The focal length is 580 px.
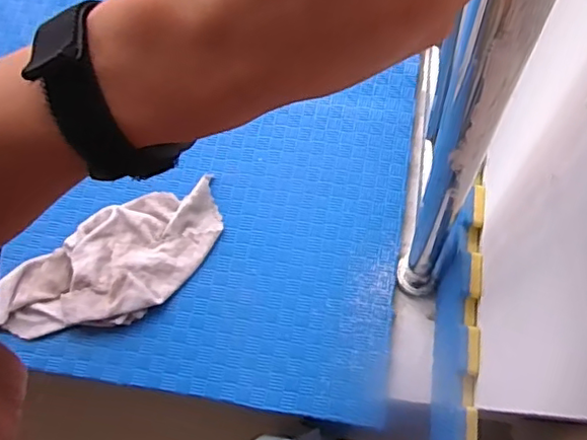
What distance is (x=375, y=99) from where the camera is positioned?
951 mm

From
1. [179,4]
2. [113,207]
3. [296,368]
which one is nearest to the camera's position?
[179,4]

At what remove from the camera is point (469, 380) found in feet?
1.891

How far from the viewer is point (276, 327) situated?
81.9cm

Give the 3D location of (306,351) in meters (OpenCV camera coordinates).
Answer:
(0.020, 0.177, 0.802)

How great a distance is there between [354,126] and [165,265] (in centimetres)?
36.0

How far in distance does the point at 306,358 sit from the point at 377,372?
0.319 ft

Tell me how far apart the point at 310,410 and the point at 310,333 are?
0.099 metres

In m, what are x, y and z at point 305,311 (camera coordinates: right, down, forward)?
(0.019, 0.127, 0.823)

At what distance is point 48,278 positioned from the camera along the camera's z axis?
86.0cm

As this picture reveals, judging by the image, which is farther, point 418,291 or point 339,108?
point 339,108

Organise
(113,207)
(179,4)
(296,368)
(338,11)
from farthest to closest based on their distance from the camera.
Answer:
1. (113,207)
2. (296,368)
3. (179,4)
4. (338,11)

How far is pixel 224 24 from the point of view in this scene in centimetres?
18.1

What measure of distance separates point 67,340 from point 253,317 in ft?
0.840

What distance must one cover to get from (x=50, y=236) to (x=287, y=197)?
34.9 cm

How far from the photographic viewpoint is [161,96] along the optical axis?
0.637ft

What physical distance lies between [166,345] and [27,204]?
60.5cm

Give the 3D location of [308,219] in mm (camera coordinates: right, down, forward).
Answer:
(24, -2, 873)

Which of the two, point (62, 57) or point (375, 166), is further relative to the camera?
point (375, 166)

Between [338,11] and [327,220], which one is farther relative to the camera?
[327,220]

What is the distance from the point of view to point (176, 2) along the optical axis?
0.186m

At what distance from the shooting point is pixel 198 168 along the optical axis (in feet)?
3.025

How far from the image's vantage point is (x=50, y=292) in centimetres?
85.0
